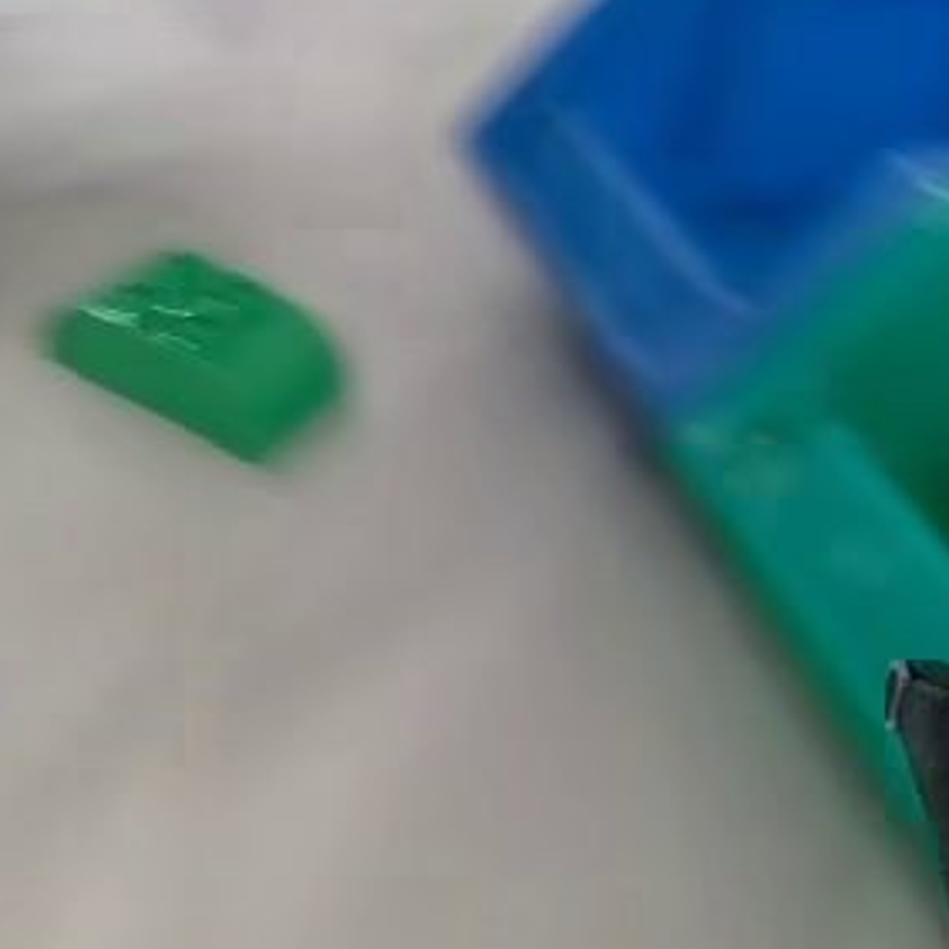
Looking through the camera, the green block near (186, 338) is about 10.5 in away.
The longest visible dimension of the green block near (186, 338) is 2.1 in.
